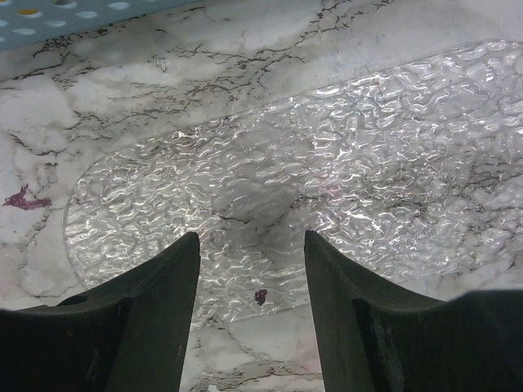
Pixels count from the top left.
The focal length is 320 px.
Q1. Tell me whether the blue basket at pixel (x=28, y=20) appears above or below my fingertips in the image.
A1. above

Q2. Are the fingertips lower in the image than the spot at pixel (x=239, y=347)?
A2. no

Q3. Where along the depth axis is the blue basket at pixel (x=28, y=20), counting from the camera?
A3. 13.0 centimeters

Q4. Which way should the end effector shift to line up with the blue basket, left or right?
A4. left

